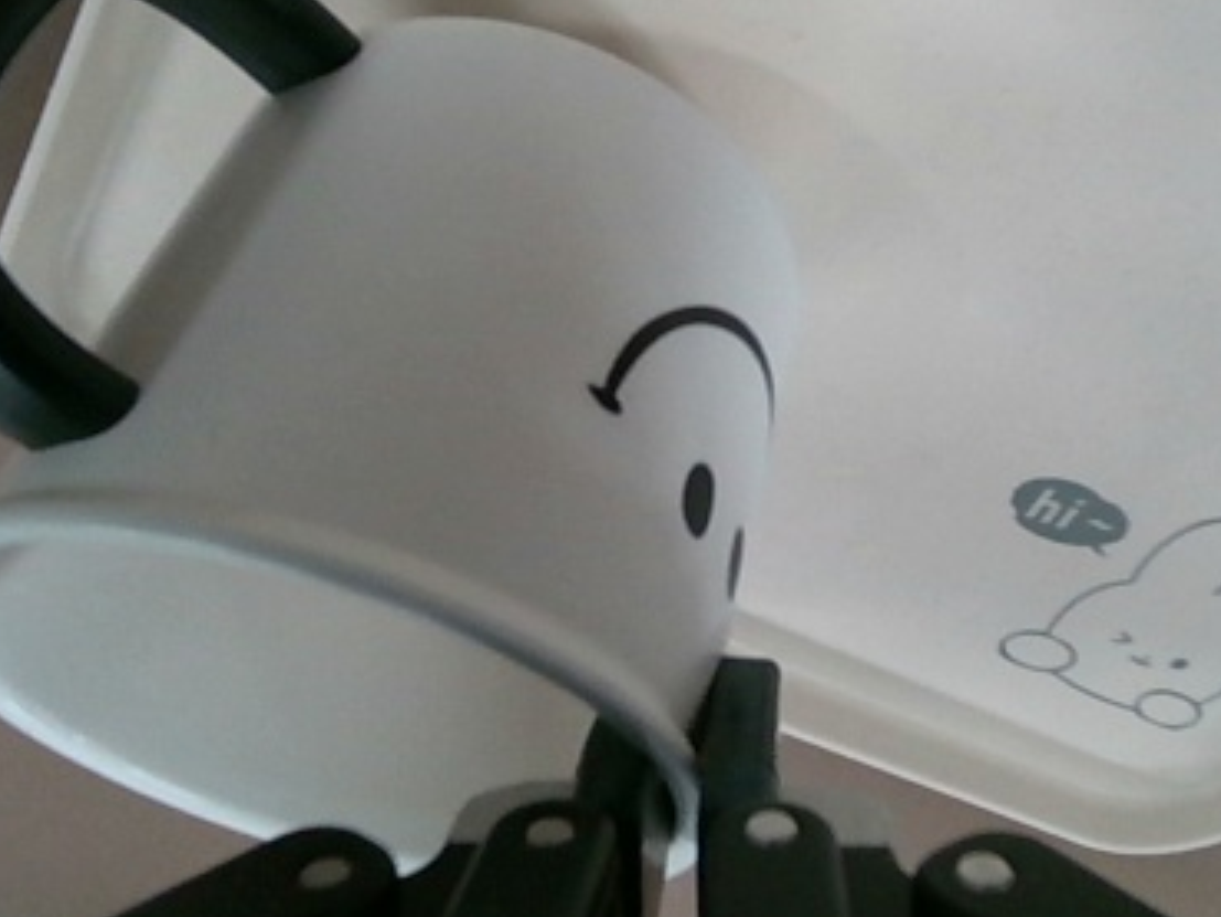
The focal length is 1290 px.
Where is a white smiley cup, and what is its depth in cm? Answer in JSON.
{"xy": [382, 501], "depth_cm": 12.0}
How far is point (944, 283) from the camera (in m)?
0.227
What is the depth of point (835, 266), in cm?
22.5
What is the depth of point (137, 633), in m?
0.175
